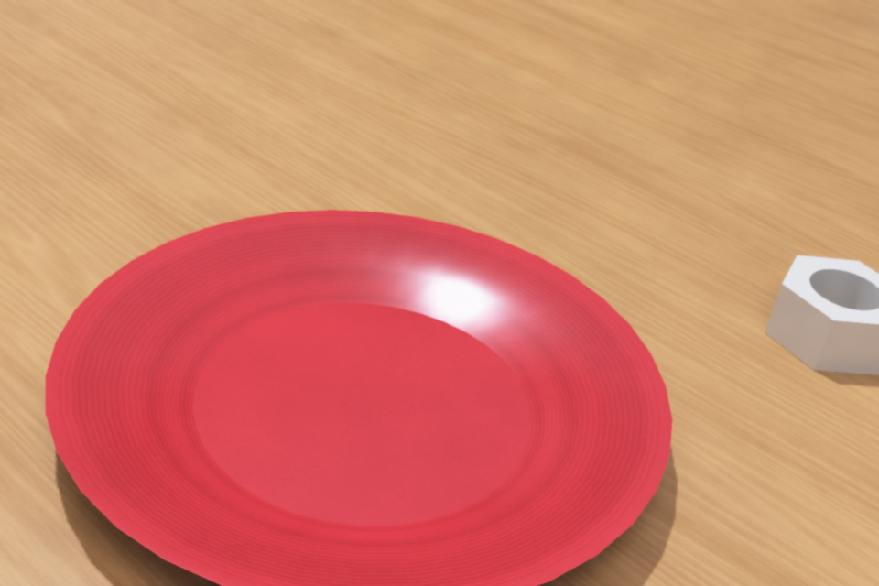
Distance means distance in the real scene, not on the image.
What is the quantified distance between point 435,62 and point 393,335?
0.237 metres

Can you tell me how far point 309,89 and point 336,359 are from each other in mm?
204

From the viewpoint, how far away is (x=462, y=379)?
313mm

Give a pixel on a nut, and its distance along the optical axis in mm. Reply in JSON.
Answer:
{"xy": [826, 322], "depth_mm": 336}

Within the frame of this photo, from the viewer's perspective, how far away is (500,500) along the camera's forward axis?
0.886ft

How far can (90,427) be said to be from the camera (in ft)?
0.860

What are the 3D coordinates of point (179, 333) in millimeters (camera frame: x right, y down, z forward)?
(-76, 12, 307)

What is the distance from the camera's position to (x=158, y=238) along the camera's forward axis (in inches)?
14.33

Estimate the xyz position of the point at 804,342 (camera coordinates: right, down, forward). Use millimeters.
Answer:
(120, 16, 345)

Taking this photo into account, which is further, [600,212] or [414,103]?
[414,103]

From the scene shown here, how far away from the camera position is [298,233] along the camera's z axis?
1.146 ft

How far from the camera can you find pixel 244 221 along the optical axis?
0.347 meters

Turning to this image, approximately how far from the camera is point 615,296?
0.368 metres

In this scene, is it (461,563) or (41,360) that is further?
(41,360)

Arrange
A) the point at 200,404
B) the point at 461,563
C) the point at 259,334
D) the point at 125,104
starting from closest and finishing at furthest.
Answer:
the point at 461,563 → the point at 200,404 → the point at 259,334 → the point at 125,104

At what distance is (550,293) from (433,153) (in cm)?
12.6

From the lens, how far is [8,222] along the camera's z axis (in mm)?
361

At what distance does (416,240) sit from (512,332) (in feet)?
0.165
